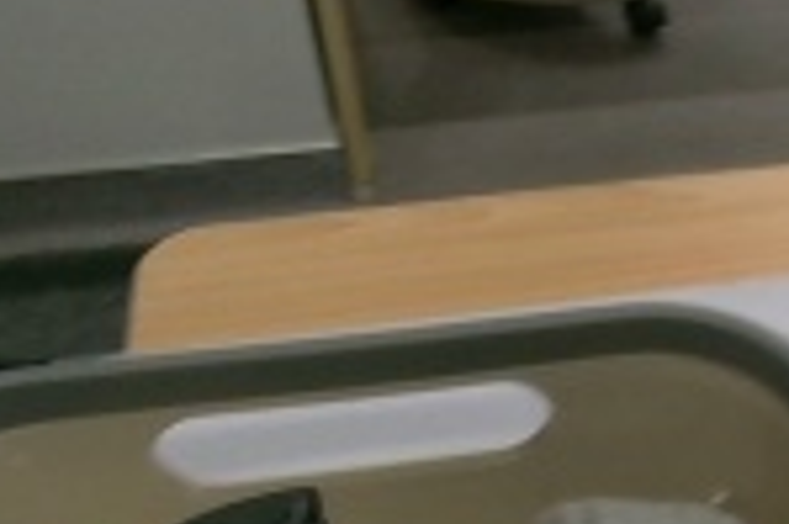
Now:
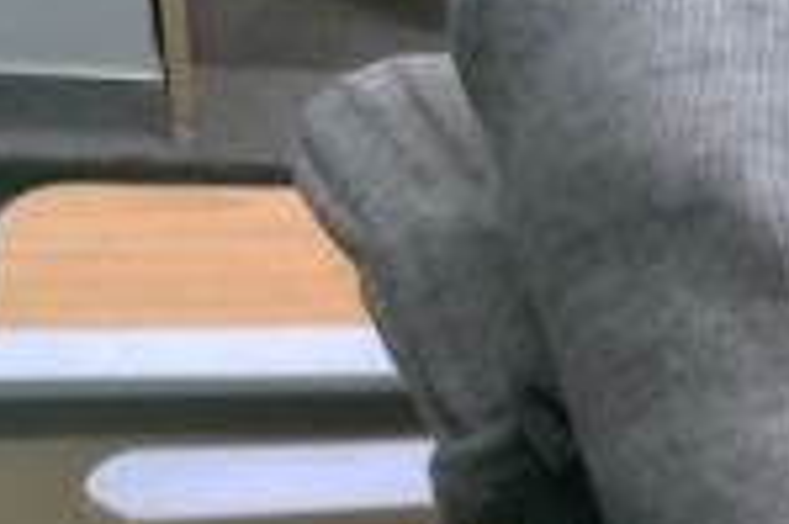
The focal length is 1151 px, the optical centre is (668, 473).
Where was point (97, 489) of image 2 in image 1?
[167, 450]
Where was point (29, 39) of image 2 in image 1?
[222, 128]
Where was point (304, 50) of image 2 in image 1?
[468, 100]
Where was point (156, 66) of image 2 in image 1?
[334, 136]
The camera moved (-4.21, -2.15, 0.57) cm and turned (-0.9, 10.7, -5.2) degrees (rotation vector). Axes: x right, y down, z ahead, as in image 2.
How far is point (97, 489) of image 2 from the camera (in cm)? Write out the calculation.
Same point in image 1: (167, 450)
Lens distortion: small
Without the rotation = (167, 450) rotated by (0.9, -10.7, 5.2) degrees = (-109, 368)
Parallax in x = -109 - 97 = -206 px
Pixels from centre = -109 - 668 = -777 px
Depth = (focal length * move right - pixels from centre * move ahead) / parallax = (1151 * (-4.21) - (-777) * 0.57) / (-206) = (-4845.71 - (-442.89)) / (-206) = -4402.82 / (-206) = 21.4 cm
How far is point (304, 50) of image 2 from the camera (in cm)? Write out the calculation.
Same point in image 1: (468, 100)
Lens distortion: small
Without the rotation = (468, 100) rotated by (0.9, -10.7, 5.2) degrees = (273, 33)
Parallax in x = 273 - 304 = -31 px
Pixels from centre = 273 - 668 = -395 px
Depth = (focal length * move right - pixels from centre * move ahead) / parallax = (1151 * (-4.21) - (-395) * 0.57) / (-31) = (-4845.71 - (-225.15)) / (-31) = -4620.56 / (-31) = 149.1 cm
